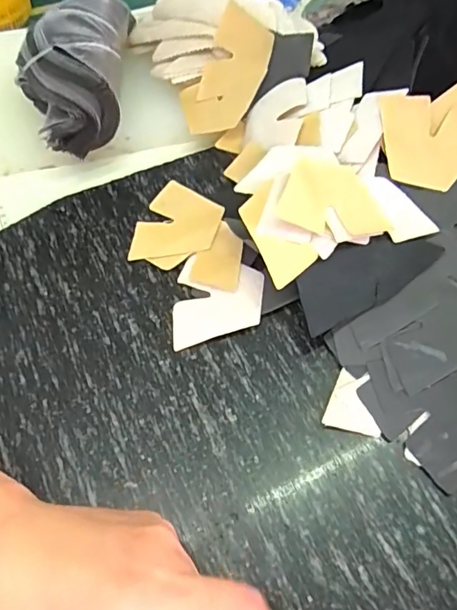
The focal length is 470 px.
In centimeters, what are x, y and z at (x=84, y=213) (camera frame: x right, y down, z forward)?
(-11.1, -7.0, 37.0)

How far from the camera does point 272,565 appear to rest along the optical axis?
23.2 cm

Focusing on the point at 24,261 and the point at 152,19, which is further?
the point at 152,19

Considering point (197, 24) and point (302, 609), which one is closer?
point (302, 609)

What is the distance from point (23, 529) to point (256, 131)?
12.91 inches

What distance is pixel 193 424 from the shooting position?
274mm

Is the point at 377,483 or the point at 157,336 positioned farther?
the point at 157,336

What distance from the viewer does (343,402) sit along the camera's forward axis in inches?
10.93

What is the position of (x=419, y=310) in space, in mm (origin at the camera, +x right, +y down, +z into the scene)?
(119, 4, 296)

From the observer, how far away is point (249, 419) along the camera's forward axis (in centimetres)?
27.6

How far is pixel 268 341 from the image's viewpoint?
1.003 feet

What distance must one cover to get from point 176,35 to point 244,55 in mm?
82

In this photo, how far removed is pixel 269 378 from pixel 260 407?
0.066ft

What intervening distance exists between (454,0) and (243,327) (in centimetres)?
28.9

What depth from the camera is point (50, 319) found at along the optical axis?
0.32 meters

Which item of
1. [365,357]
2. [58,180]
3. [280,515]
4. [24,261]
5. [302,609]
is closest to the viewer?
[302,609]

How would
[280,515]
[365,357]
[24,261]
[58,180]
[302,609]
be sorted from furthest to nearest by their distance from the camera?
[58,180]
[24,261]
[365,357]
[280,515]
[302,609]

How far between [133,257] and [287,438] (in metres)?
0.17

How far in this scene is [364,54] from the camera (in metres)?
0.38

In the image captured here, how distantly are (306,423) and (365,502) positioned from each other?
0.05 metres

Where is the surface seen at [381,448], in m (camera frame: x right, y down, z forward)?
(0.087, 0.082, 0.263)

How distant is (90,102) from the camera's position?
381 mm

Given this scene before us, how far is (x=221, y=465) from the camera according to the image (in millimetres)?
261
